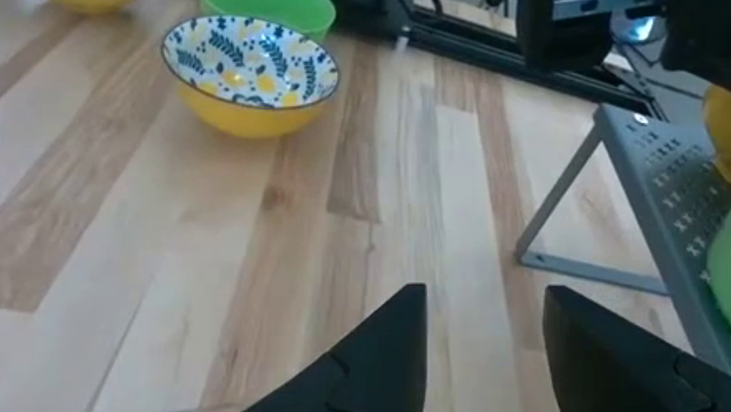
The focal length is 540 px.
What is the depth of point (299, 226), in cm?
36.0
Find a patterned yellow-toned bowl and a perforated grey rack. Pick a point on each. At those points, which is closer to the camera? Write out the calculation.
Patterned yellow-toned bowl: at (253, 68), depth ≈ 43.3 cm
Perforated grey rack: at (681, 195), depth ≈ 28.0 cm
Compare the depths: 28.0 < 43.3
Answer: perforated grey rack
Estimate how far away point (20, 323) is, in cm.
25.8
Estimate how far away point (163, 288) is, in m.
0.296
